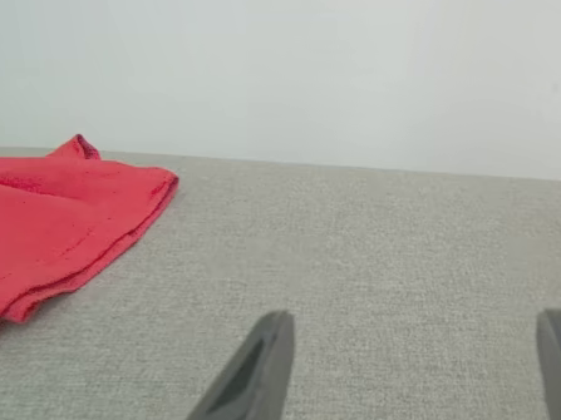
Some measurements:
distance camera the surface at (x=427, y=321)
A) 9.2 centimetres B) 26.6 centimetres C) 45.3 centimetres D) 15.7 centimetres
B) 26.6 centimetres

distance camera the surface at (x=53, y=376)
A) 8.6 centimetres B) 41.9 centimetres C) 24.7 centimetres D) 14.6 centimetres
C) 24.7 centimetres

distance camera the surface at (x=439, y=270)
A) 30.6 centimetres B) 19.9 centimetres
A) 30.6 centimetres

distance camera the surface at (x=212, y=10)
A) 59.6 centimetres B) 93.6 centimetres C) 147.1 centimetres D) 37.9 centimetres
A) 59.6 centimetres

